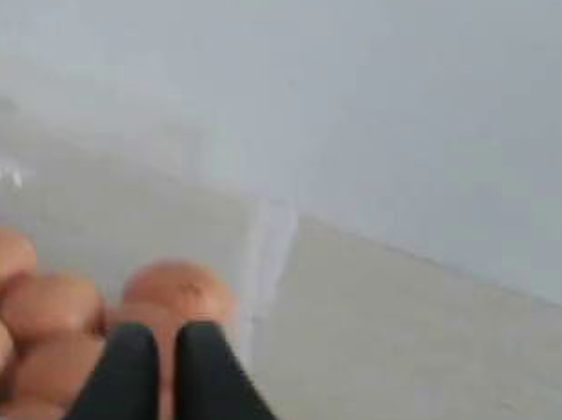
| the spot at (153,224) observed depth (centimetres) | 61.4 |
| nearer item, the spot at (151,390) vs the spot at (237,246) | spot at (151,390) |
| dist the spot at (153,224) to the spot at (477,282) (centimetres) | 25.1 |
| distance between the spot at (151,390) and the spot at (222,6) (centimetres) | 56.2 |
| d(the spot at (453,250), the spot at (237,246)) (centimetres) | 17.3 |
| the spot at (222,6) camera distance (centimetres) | 63.5 |
